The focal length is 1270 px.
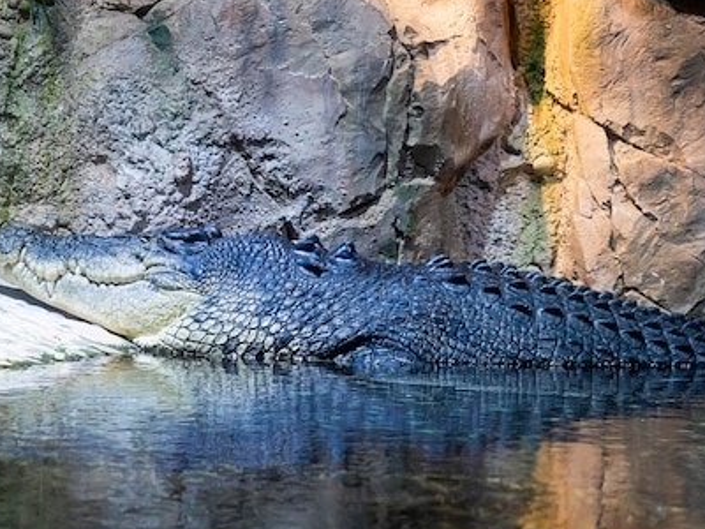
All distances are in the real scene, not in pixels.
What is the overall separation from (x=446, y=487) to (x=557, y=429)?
39.5 inches

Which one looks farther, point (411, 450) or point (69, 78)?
point (69, 78)

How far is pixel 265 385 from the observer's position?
180 inches

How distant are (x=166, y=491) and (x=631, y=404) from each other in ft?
7.03

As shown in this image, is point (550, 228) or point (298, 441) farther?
point (550, 228)

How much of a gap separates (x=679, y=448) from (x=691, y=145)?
3912 mm

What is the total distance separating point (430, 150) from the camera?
7.02m

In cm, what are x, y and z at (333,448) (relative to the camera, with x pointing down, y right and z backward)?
(44, -4, -303)

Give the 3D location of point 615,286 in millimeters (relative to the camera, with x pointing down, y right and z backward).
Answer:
(122, 1448, -7040)

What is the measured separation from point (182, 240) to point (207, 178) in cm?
77

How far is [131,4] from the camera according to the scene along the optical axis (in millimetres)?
6966

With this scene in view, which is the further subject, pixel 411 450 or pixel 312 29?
pixel 312 29

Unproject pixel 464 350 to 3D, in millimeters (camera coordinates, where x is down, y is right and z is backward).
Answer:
(391, 511, -5815)

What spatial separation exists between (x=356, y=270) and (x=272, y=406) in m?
2.24

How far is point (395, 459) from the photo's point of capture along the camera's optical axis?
2.90 m

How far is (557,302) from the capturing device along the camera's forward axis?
604 centimetres

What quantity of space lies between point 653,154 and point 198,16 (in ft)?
8.40

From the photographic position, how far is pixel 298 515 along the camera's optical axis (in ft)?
7.49

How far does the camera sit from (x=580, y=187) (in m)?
7.21

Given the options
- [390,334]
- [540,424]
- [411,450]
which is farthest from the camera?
[390,334]

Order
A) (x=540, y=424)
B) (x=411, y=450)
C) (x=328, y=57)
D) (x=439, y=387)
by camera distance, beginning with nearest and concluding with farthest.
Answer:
(x=411, y=450)
(x=540, y=424)
(x=439, y=387)
(x=328, y=57)

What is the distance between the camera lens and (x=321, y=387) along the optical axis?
178 inches

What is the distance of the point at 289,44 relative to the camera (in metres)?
6.87
